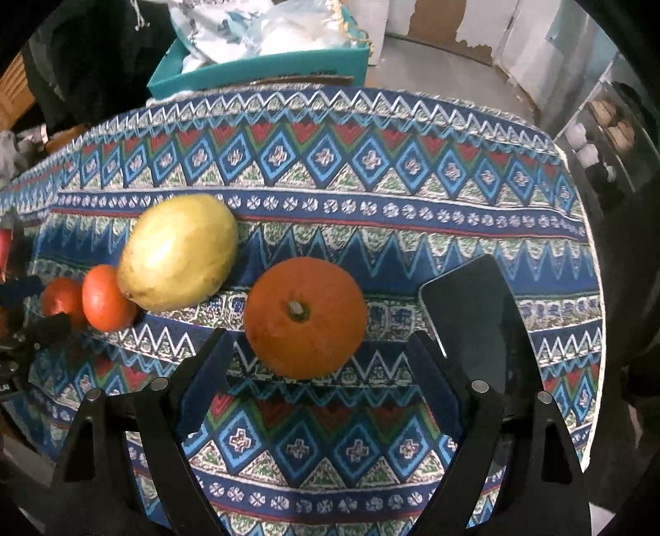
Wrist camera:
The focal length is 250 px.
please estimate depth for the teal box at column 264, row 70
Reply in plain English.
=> The teal box at column 264, row 70 sits 0.283 meters from the camera.
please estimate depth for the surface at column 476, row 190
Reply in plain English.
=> The surface at column 476, row 190 sits 0.177 meters from the camera.
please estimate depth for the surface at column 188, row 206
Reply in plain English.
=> The surface at column 188, row 206 sits 0.120 meters from the camera.
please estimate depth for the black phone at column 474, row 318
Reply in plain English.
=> The black phone at column 474, row 318 sits 0.146 meters from the camera.
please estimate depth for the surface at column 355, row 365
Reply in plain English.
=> The surface at column 355, row 365 sits 0.148 meters from the camera.
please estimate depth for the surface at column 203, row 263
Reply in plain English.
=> The surface at column 203, row 263 sits 0.121 meters from the camera.
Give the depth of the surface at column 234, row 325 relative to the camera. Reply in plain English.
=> The z-distance from the camera to the surface at column 234, row 325 is 0.156 meters.
